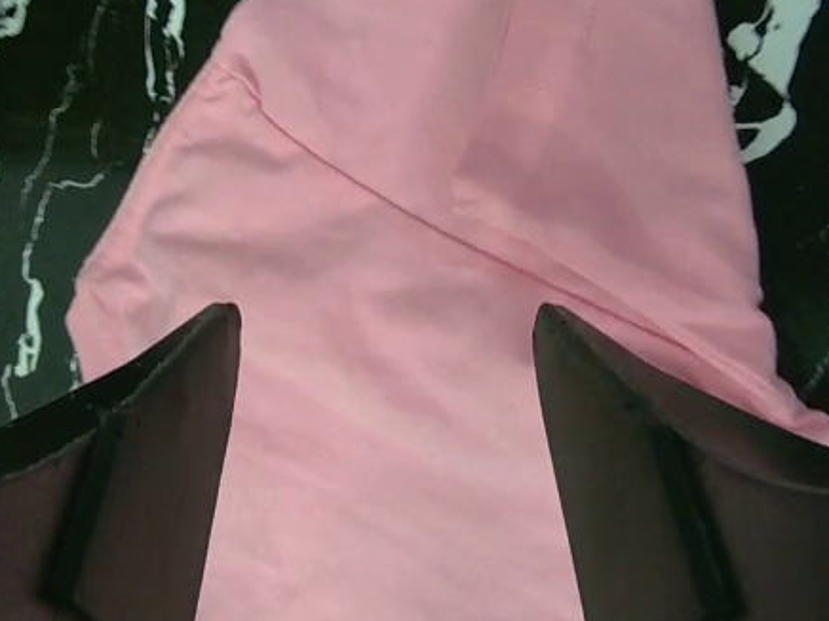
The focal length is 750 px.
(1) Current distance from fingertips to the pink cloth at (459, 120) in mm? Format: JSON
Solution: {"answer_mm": 93}
